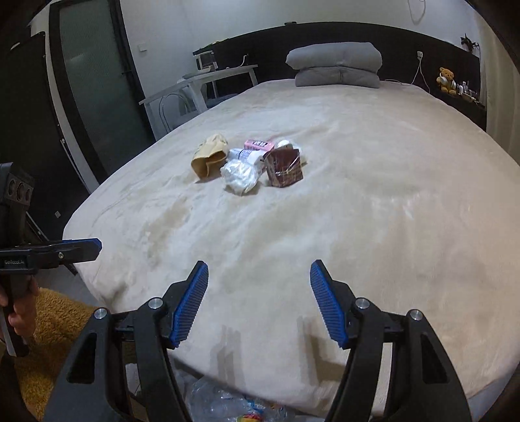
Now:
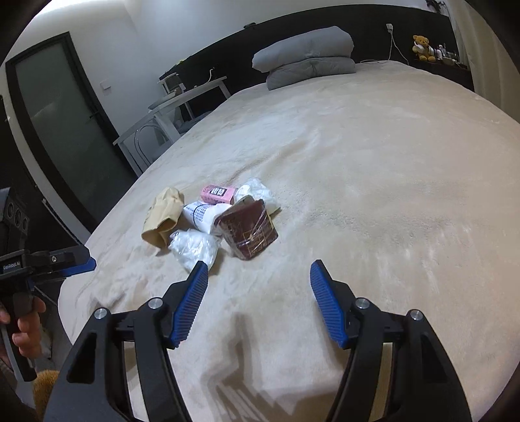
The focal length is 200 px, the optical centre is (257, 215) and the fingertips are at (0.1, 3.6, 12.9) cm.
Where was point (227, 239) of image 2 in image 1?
[270, 169]
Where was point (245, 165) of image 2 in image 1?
[279, 133]
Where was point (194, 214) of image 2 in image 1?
[240, 154]
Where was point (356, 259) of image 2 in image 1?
[357, 195]
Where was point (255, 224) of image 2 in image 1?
[291, 163]
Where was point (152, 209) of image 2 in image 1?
[203, 145]
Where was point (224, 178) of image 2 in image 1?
[261, 138]
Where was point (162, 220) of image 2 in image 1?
[215, 152]
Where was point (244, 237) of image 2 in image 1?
[282, 169]
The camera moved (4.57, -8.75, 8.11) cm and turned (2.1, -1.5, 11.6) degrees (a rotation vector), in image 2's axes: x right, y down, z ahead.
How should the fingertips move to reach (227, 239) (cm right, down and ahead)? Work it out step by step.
In image 1: (270, 169)
Lens distortion: small
Without the rotation = (270, 169) rotated by (-2.1, 1.5, -11.6) degrees = (266, 174)
Parallax in y = 174 - 239 = -65 px
Pixels from centre = 174 - 215 = -41 px
Depth = (focal length × move down - pixels from centre × move ahead) / parallax = (200 × (-8.75) - (-41) × 8.11) / (-65) = (-1750 - (-332.51)) / (-65) = -1417.49 / (-65) = 21.8 cm
Right of the camera = (x - centre x) × depth / focal length = (227 - 257) × 21.8 / 200 = -3.3 cm
Down from the camera = (y - centre y) × depth / focal length = (239 - 215) × 21.8 / 200 = 2.6 cm
Offset = (right, down, depth) - fingertips = (-3.3, 2.6, 21.8) - (0.1, 3.6, 12.9) = (-3.4, -1.0, 8.9) cm
Between the fingers? no
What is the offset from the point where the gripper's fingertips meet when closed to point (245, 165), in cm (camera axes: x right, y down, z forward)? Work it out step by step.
In image 1: (279, 133)
Lens distortion: too large to triangulate
Estimated depth ≈ 35.0 cm
Right of the camera ≈ -2.1 cm
Down from the camera ≈ -9.0 cm
Offset = (right, down, depth) - fingertips = (-2.1, -9.0, 35.0) - (0.1, 3.6, 12.9) = (-2.2, -12.6, 22.1) cm
Between the fingers? no
